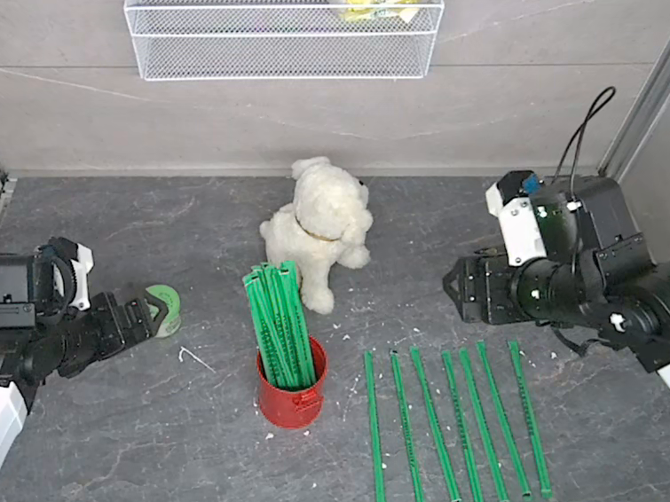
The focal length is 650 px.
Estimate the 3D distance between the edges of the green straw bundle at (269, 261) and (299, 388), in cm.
18.7
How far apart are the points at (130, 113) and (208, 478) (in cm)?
65.3
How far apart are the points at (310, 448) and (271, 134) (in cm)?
56.5
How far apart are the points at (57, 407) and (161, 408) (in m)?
0.152
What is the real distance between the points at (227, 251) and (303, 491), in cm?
42.3
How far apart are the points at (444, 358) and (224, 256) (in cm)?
39.5
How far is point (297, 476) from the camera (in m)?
0.874
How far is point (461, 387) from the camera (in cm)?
95.1
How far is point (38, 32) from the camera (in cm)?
103.8
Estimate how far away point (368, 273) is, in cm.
108.6
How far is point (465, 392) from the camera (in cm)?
94.9
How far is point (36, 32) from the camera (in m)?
1.038
